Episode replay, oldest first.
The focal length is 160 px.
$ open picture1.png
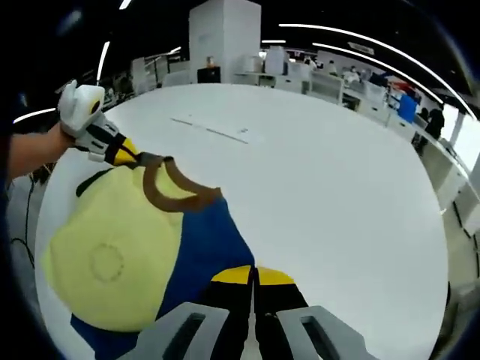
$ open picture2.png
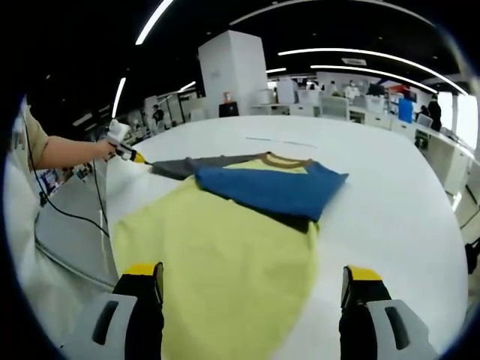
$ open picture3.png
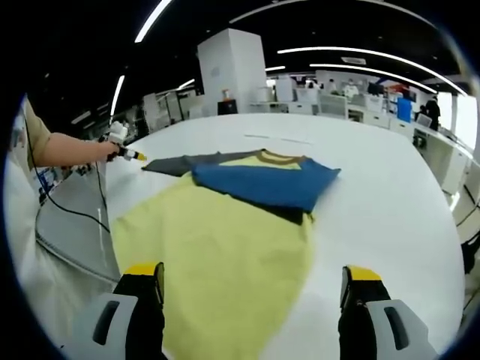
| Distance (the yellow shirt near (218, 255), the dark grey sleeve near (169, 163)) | 418 mm |
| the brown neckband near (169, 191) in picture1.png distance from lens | 178 mm |
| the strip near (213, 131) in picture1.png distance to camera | 302 mm |
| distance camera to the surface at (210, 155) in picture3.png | 464 mm |
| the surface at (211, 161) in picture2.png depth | 444 mm |
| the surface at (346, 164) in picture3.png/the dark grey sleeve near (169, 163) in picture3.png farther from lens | The dark grey sleeve near (169, 163) in picture3.png |
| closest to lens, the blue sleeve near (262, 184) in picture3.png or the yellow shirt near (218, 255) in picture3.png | The yellow shirt |
